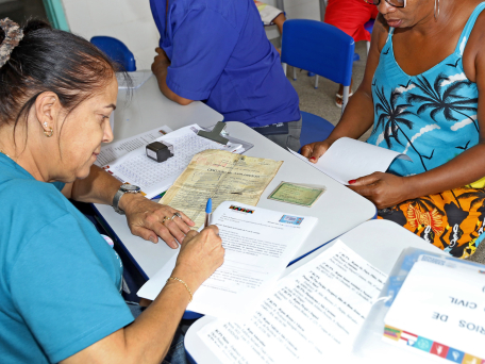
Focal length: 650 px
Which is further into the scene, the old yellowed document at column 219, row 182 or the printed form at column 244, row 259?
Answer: old yellowed document
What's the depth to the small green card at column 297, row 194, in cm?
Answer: 123.4
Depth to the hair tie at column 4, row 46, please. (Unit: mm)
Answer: 950
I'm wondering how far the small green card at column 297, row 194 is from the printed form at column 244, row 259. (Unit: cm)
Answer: 21.4
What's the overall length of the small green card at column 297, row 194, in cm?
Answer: 10.1
